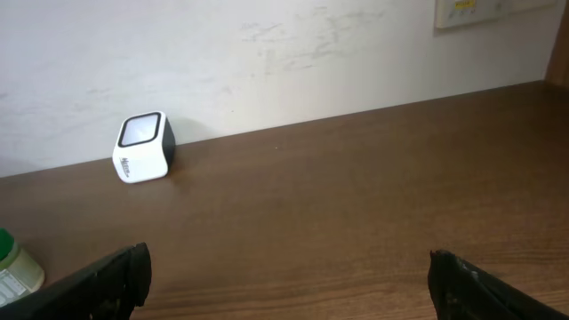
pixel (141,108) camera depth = 23.6 in
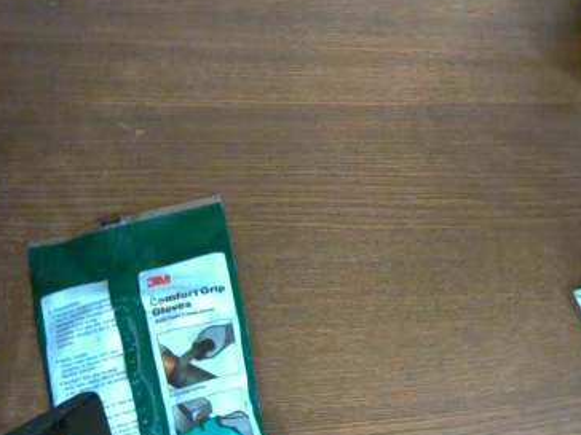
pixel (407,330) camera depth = 14.3 in
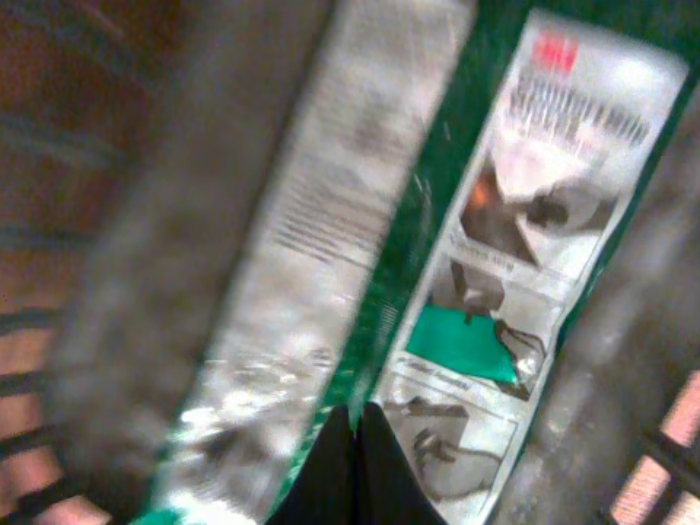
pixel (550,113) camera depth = 6.8 in
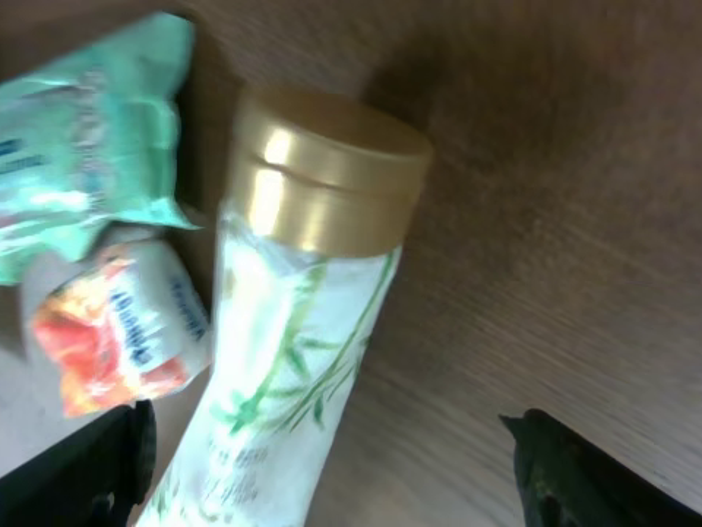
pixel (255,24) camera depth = 5.6 in
